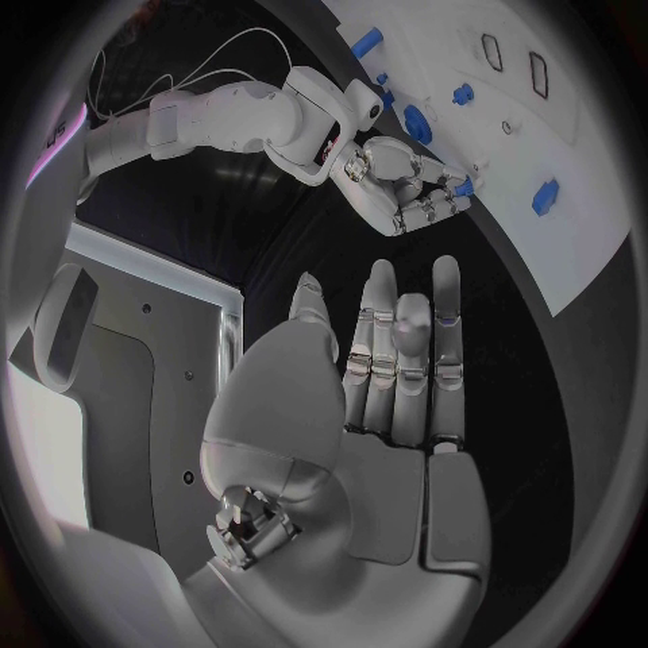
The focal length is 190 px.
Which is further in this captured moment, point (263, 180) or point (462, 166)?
point (263, 180)

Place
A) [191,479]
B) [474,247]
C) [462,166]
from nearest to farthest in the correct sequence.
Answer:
[462,166]
[474,247]
[191,479]

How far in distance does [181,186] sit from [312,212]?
86.8cm

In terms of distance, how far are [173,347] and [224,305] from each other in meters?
0.556

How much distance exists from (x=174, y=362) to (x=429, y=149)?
1640 mm

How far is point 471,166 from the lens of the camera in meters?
0.162

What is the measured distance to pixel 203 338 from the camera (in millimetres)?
1283

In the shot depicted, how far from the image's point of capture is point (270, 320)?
1.149 m

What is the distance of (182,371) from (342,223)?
135.7cm

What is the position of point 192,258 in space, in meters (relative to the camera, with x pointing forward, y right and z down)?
(1.296, -1.173, -0.447)

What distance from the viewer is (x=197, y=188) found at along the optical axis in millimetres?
862

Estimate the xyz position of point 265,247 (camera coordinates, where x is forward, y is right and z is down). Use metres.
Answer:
(1.386, -0.502, -0.488)

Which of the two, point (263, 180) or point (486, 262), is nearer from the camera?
point (486, 262)

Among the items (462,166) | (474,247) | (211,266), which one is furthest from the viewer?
(211,266)

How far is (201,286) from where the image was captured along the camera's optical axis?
1407 mm

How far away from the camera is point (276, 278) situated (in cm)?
117.9

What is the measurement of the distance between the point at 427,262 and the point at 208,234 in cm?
143.1

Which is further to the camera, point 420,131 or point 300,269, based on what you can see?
point 300,269

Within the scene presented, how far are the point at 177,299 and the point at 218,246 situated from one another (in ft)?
1.659

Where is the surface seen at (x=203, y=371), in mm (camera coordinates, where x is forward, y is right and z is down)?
(1197, -958, 305)

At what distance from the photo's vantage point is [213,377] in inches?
48.91

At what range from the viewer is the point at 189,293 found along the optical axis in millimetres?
1310

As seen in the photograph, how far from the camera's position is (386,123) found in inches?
14.18
